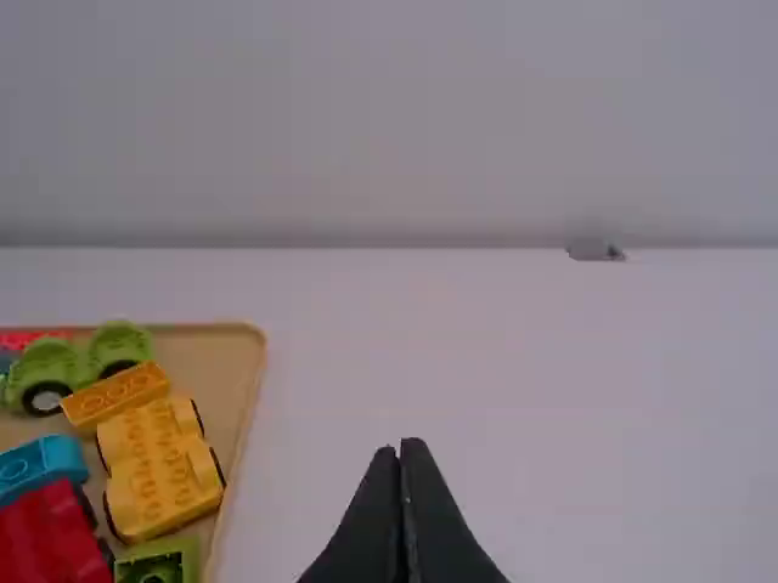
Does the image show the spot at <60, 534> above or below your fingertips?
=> Below.
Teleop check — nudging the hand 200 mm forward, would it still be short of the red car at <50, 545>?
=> No.
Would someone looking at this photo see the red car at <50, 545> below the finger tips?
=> Yes.
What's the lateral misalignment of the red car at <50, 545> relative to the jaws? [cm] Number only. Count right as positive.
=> -17.3
